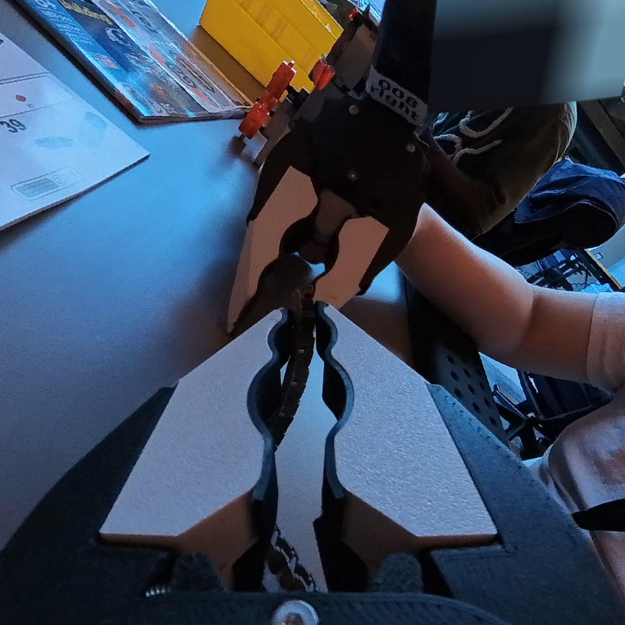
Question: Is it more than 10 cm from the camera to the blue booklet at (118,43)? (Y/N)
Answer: Y

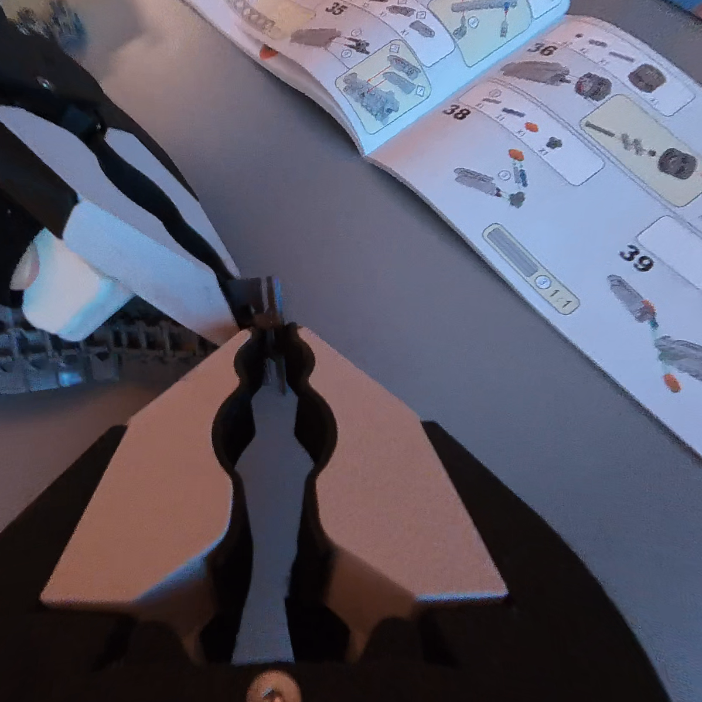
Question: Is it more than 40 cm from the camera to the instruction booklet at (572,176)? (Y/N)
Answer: N

